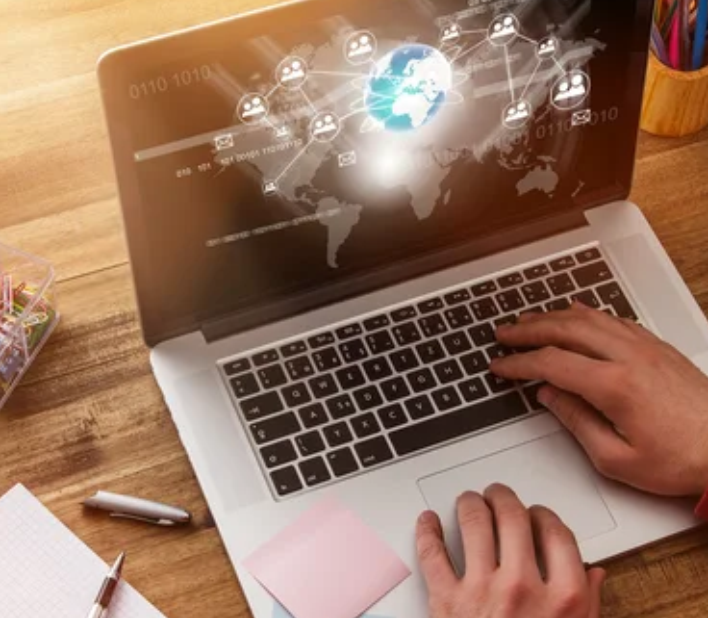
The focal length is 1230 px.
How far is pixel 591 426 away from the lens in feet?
3.39

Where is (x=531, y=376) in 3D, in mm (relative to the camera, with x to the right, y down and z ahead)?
(155, 59, 1059)

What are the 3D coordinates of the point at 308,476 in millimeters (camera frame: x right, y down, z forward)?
(-38, 142, 1037)

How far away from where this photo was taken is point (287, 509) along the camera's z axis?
1.02 m

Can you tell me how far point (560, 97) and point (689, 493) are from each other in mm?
354

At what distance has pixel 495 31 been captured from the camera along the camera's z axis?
0.98 meters

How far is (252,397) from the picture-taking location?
3.50 feet

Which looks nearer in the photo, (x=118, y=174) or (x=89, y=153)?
(x=118, y=174)

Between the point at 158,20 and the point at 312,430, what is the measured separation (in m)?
0.51

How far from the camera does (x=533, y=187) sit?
1119mm

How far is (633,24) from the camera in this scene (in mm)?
1017

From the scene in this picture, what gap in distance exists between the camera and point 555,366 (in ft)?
3.45

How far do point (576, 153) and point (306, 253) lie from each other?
261 millimetres

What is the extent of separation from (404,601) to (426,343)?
0.77 feet

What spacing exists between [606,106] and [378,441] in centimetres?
36

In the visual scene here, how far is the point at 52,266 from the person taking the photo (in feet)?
3.78

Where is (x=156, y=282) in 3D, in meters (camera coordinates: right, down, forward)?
(-0.17, -0.02, 1.04)

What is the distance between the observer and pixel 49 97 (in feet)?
4.14

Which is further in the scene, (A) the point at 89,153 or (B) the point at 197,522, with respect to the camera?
(A) the point at 89,153

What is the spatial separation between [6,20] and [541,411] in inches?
27.6
